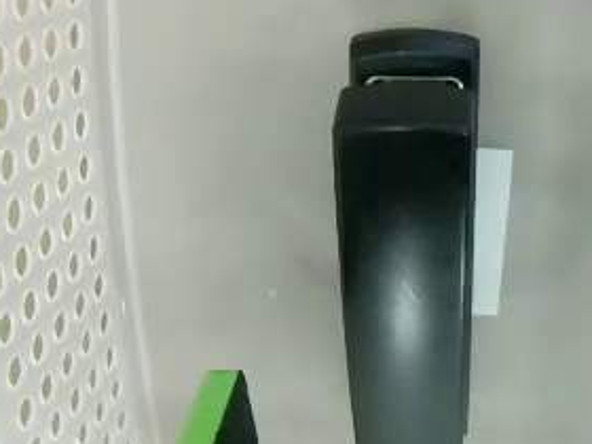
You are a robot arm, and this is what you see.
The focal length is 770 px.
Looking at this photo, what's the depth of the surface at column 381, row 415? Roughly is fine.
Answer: 0.19 metres
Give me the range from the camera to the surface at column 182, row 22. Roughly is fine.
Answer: 0.20 metres
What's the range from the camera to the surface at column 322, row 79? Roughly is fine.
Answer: 0.20 metres
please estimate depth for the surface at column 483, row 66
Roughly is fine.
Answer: 0.19 metres
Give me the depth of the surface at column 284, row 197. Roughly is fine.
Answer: 0.21 metres
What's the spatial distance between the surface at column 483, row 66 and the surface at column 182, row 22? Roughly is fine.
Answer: 0.08 metres
